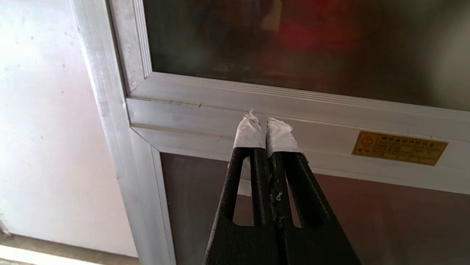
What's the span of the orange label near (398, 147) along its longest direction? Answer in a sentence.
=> That's around 9.2 cm.
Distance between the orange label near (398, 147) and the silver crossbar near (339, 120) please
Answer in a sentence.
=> I get 7.3 cm.
